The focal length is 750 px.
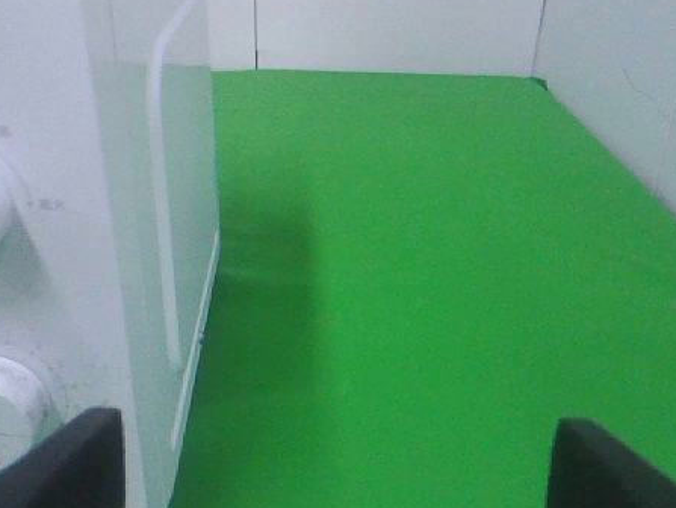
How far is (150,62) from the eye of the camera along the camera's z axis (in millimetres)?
294

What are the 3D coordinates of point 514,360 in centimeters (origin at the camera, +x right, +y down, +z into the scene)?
(11.1, 6.7, 47.5)

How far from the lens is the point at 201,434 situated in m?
0.40

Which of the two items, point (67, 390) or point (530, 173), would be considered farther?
point (530, 173)

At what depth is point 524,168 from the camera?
0.77m

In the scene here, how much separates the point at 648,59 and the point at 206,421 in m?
0.56

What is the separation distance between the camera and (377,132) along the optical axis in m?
0.84

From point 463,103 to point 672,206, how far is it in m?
0.34

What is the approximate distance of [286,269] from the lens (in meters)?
0.56

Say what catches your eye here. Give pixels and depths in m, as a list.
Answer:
- microwave [11, 236]: 0.234 m

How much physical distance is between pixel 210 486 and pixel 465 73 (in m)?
0.80

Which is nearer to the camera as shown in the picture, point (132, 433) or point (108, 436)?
point (108, 436)

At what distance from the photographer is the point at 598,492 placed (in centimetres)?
10.4

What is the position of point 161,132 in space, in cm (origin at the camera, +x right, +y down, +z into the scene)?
(-7.2, -4.9, 31.0)

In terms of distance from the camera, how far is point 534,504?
0.37 metres

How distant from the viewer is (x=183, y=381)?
1.285 ft

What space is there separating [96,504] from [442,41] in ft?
3.22

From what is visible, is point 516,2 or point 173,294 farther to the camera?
point 516,2
